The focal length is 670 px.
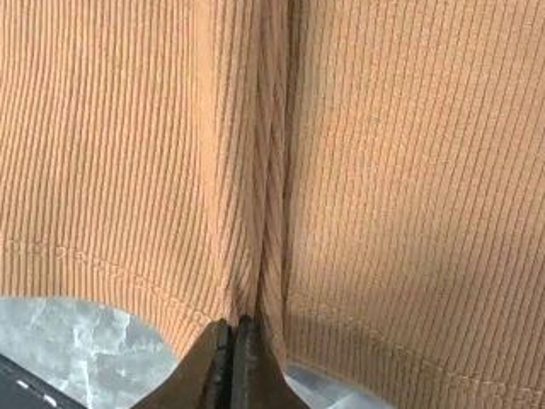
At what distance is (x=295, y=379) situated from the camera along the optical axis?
0.158m

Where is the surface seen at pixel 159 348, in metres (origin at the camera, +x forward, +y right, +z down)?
(0.175, -0.030, 0.038)

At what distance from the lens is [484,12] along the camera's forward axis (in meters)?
0.112

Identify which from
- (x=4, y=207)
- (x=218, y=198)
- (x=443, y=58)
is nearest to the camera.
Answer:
(x=443, y=58)

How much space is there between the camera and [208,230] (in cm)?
14.7

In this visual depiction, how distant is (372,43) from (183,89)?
41 mm

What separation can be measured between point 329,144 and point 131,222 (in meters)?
0.052

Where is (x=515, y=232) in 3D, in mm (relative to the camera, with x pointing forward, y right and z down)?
(120, 43, 5)

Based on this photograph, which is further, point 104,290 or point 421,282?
point 104,290

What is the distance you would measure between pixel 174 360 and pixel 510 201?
9.7 cm

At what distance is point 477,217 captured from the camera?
12.2 cm

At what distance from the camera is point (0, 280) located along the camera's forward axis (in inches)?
6.52

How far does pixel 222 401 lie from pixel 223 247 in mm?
47

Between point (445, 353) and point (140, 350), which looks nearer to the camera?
point (445, 353)

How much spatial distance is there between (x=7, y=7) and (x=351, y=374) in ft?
0.364

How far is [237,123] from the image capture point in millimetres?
130

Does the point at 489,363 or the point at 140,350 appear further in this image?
the point at 140,350

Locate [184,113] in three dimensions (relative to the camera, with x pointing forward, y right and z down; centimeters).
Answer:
(14.2, -1.8, -1.9)

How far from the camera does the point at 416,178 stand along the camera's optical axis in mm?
125

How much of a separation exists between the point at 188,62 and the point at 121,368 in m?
0.093

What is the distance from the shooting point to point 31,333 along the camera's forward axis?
7.77 inches

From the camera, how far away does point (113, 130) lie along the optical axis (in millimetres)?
149

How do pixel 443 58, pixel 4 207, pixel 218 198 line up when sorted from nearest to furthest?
pixel 443 58 < pixel 218 198 < pixel 4 207
